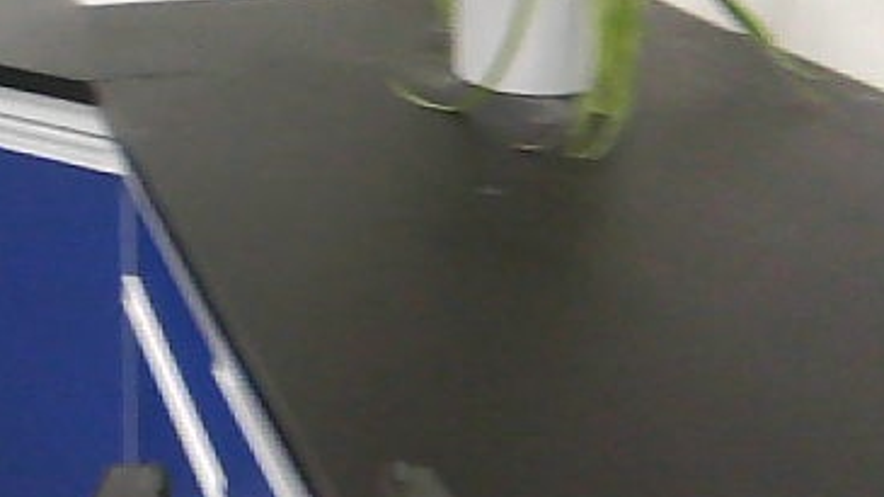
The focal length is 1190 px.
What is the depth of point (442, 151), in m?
1.000
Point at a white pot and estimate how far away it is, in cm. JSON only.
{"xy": [524, 32], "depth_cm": 108.7}
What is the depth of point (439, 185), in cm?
93.1
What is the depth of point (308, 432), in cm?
62.5
